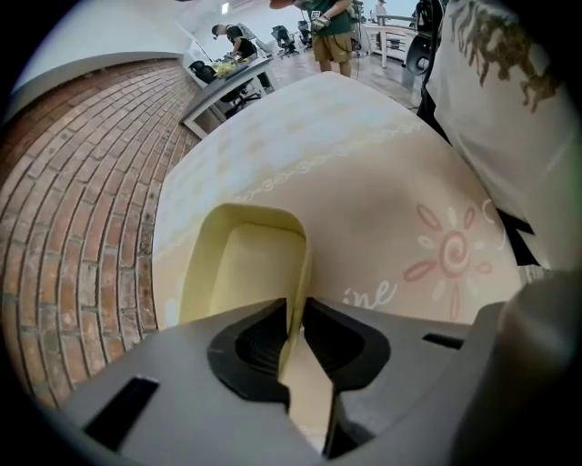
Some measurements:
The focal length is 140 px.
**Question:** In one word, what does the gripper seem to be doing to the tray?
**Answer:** Grasping

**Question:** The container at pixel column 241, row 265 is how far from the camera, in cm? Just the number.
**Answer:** 15.2

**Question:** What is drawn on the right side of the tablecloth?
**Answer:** A pink spiral sun or flower

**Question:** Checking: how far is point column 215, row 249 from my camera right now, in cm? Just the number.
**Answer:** 15.2

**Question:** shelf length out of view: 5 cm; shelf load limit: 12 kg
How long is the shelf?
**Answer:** 5 cm

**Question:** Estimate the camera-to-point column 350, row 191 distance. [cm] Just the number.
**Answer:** 13.8

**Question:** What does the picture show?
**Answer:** A gripper with black fingertips holds the rim of a pale yellow tray on a cloth-covered table, beside a brick wall with people in the background.

